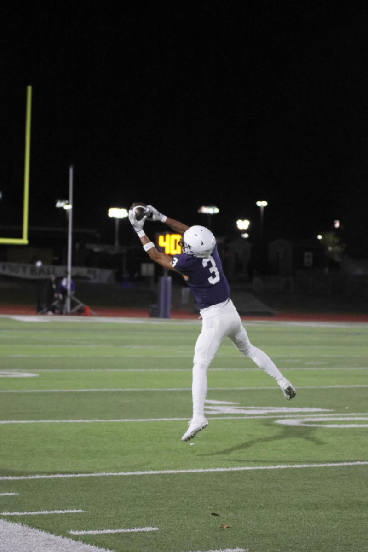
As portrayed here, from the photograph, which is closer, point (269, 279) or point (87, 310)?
point (87, 310)

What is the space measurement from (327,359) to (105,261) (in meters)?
60.0

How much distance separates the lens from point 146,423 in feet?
31.0

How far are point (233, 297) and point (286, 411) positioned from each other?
41023 mm

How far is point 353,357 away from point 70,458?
41.7 ft

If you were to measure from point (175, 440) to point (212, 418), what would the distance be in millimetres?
1522

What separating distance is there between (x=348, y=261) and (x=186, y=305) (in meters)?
31.2

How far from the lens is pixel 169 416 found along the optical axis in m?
10.0

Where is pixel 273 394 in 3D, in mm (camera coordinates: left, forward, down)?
(-1154, 12258, 1541)

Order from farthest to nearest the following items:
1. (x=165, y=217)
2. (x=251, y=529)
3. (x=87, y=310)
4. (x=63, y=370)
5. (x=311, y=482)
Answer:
1. (x=87, y=310)
2. (x=63, y=370)
3. (x=165, y=217)
4. (x=311, y=482)
5. (x=251, y=529)

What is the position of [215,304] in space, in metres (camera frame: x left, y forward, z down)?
(-0.27, 8.34, 0.25)

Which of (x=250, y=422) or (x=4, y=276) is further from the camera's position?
(x=4, y=276)

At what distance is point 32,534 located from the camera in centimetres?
505

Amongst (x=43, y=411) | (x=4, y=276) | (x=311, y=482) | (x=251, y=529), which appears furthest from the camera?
(x=4, y=276)

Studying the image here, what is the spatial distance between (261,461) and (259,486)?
97 cm

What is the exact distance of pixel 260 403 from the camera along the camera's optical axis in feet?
37.0

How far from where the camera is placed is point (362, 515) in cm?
566

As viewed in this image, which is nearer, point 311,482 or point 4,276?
point 311,482

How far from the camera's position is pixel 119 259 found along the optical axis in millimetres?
79062

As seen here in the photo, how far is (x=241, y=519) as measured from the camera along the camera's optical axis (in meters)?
5.54

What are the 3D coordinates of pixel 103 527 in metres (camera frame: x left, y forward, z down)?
(0.45, 5.29, 1.41)

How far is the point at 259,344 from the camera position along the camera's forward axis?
74.2 feet

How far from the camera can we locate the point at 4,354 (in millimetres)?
17906
